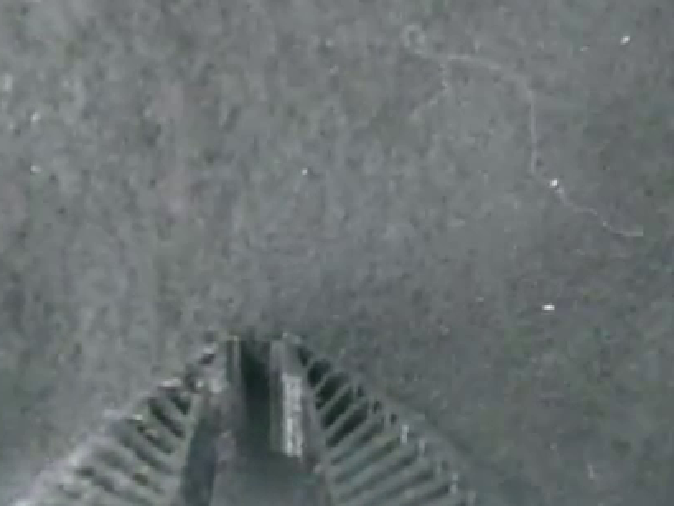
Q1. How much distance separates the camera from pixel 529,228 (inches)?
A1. About 5.2 inches

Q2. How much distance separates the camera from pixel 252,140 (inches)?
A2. About 5.2 inches

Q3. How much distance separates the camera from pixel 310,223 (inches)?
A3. About 5.2 inches

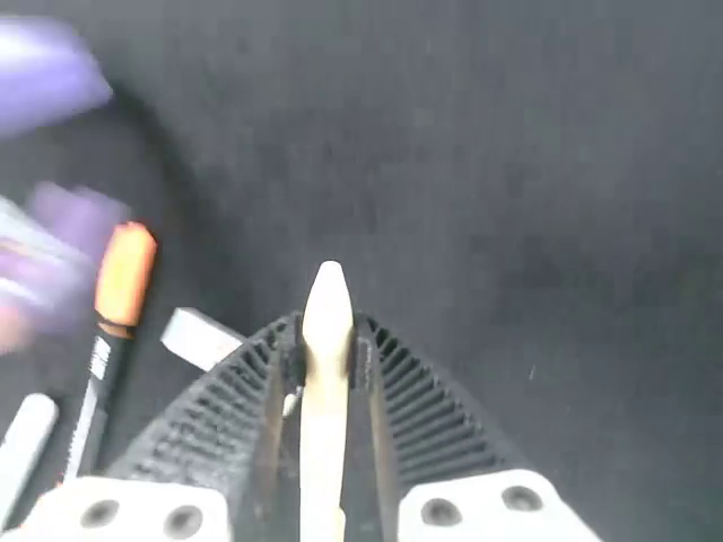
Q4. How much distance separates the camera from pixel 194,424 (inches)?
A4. About 3.7 inches

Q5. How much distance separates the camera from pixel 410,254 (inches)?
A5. About 8.6 inches

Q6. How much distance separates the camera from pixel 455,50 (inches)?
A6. About 8.7 inches

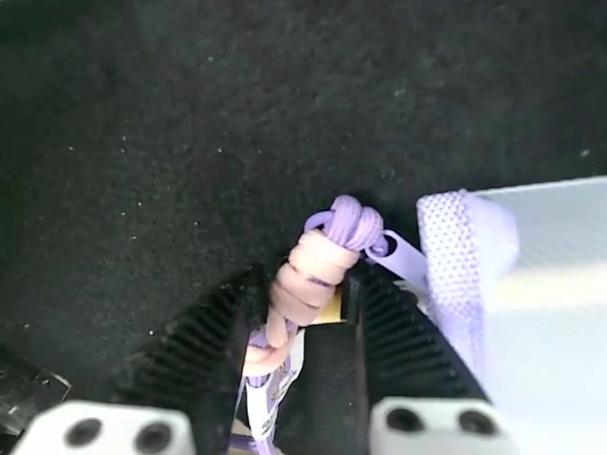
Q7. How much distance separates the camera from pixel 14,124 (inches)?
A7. About 4.2 inches

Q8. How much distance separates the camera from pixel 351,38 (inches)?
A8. About 3.5 inches

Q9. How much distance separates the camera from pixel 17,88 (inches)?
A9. About 4.0 inches

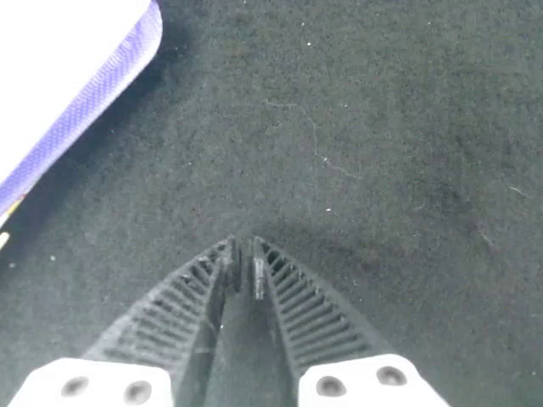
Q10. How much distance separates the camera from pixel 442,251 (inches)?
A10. About 6.1 inches

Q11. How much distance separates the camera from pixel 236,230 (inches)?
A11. About 5.8 inches

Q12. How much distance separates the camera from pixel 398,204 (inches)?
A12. About 6.1 inches

